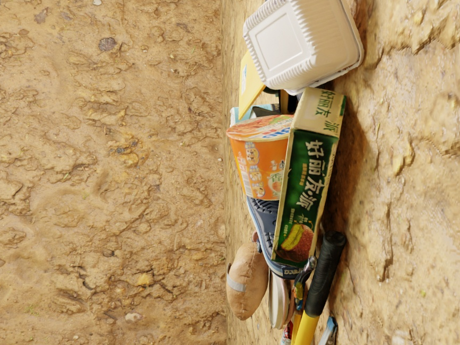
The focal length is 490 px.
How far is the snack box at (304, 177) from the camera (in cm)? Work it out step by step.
Opposite edges: (324, 89), (286, 264)
Physical size across the line of sight ≈ 25.0 cm
Size in pixels = sqrt((324 - 286)^2 + (264 - 89)^2) = 179 px
Depth = focal length * physical size / size in pixels = 490 * 25.0 / 179 = 68.4 cm
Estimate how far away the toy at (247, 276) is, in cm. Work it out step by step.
Opposite edges: (249, 242), (245, 319)
Physical size across the line of sight ≈ 15.7 cm
Size in pixels = sqrt((249 - 245)^2 + (319 - 242)^2) = 77 px
Depth = focal length * physical size / size in pixels = 490 * 15.7 / 77 = 99.9 cm
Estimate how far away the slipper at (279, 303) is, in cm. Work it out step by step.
Opposite edges: (279, 277), (280, 329)
Physical size across the line of sight ≈ 10.4 cm
Size in pixels = sqrt((280 - 279)^2 + (329 - 277)^2) = 52 px
Depth = focal length * physical size / size in pixels = 490 * 10.4 / 52 = 98.0 cm
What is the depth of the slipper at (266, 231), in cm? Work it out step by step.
Opposite edges: (253, 198), (294, 279)
Physical size across the line of sight ≈ 15.8 cm
Size in pixels = sqrt((294 - 253)^2 + (279 - 198)^2) = 91 px
Depth = focal length * physical size / size in pixels = 490 * 15.8 / 91 = 85.1 cm
